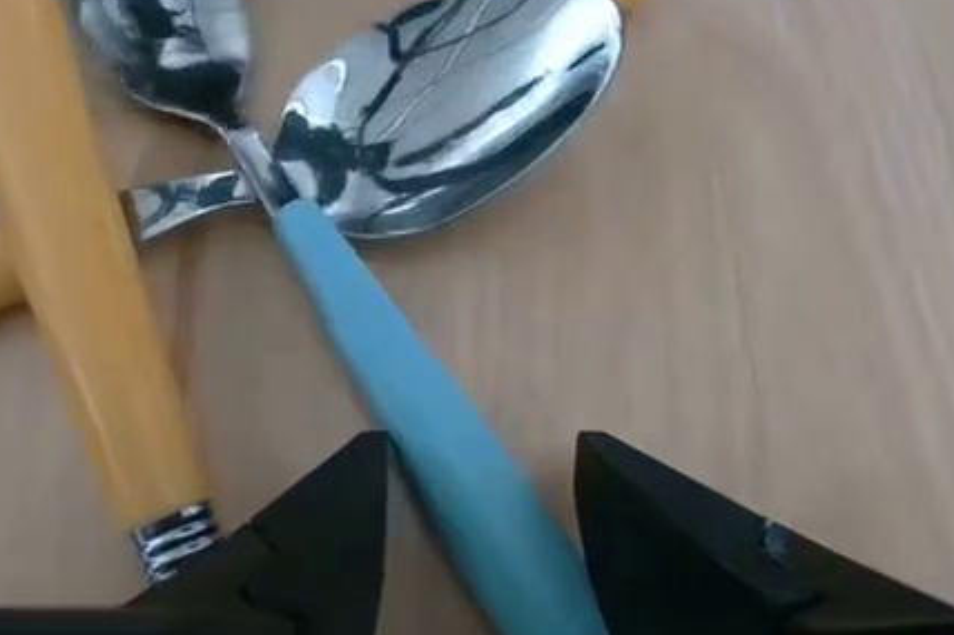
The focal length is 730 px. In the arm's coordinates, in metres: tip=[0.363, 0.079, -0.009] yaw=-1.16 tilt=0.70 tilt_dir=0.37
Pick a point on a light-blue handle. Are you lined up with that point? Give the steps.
Light-blue handle: at (440, 433)
Spot straight below the gripper: (477, 457)
Error right in the image ≈ -0.007 m
Error up in the image ≈ 0.002 m
Image right, in the arm's axes = (cos(yaw), sin(yaw)) = (cos(-1.16), sin(-1.16)) = (0.399, -0.917)
Image up, in the arm's axes = (-sin(yaw), cos(yaw)) = (0.917, 0.399)
Move = error right × image right + error up × image up = -0.007 × (0.399, -0.917) + 0.002 × (0.917, 0.399) = (-0.001, 0.007) m
Goal = tip + move = (0.363, 0.079) + (-0.001, 0.007) = (0.362, 0.086) m
Distance to move = √((-0.001)² + 0.007²) = 0.007 m
Lined up (within 0.02 m)? 0.007 < 0.02, so yes
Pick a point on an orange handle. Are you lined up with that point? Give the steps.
Orange handle: at (59, 221)
Spot straight below the gripper: (477, 457)
Error right in the image ≈ -0.061 m
Error up in the image ≈ 0.030 m
Image right, in the arm's axes = (cos(yaw), sin(yaw)) = (cos(-1.16), sin(-1.16)) = (0.399, -0.917)
Image up, in the arm's axes = (-sin(yaw), cos(yaw)) = (0.917, 0.399)
Move = error right × image right + error up × image up = -0.061 × (0.399, -0.917) + 0.030 × (0.917, 0.399) = (0.003, 0.068) m
Goal = tip + move = (0.363, 0.079) + (0.003, 0.068) = (0.366, 0.147) m
Distance to move = √(0.003² + 0.068²) = 0.068 m
Lined up (within 0.02 m)? 0.068 ≥ 0.02, so no
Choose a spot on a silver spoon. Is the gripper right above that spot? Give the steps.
Silver spoon: at (460, 85)
Spot straight below the gripper: (477, 457)
Error right in the image ≈ -0.003 m
Error up in the image ≈ 0.056 m
Image right, in the arm's axes = (cos(yaw), sin(yaw)) = (cos(-1.16), sin(-1.16)) = (0.399, -0.917)
Image up, in the arm's axes = (-sin(yaw), cos(yaw)) = (0.917, 0.399)
Move = error right × image right + error up × image up = -0.003 × (0.399, -0.917) + 0.056 × (0.917, 0.399) = (0.050, 0.025) m
Goal = tip + move = (0.363, 0.079) + (0.050, 0.025) = (0.413, 0.104) m
Distance to move = √(0.050² + 0.025²) = 0.056 m
Lined up (within 0.02 m)? 0.056 ≥ 0.02, so no
